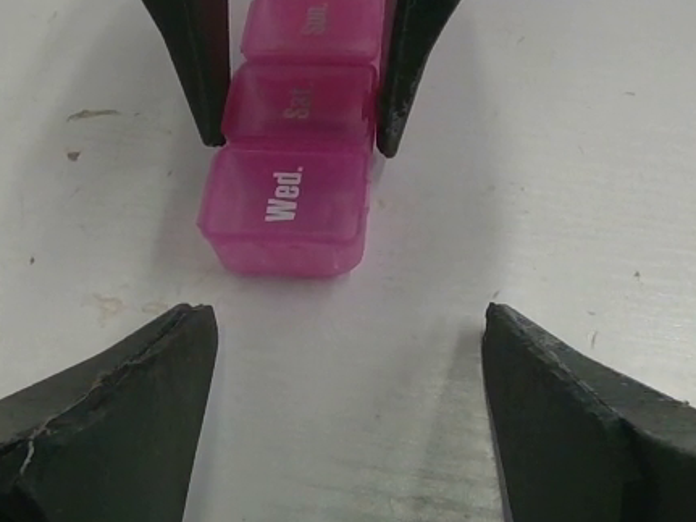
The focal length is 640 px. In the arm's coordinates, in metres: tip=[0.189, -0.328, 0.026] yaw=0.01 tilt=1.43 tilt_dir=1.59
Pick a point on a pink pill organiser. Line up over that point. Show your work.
Pink pill organiser: pixel (285, 209)
Where the gripper would land: (347, 334)
Error right in the image ≈ -0.013 m
Error up in the image ≈ 0.021 m
Image right, in the arm's axes = (cos(yaw), sin(yaw)) = (cos(0.01), sin(0.01)) = (1.000, 0.010)
Image up, in the arm's axes = (-sin(yaw), cos(yaw)) = (-0.010, 1.000)
Move = error right * image right + error up * image up = -0.013 * (1.000, 0.010) + 0.021 * (-0.010, 1.000) = (-0.013, 0.021) m
Goal = tip + move = (0.189, -0.328) + (-0.013, 0.021) = (0.176, -0.307) m
Distance to move = sqrt((-0.013)^2 + 0.021^2) = 0.025 m
Lined up to begin with (within 0.02 m)? 0.025 >= 0.02, so no
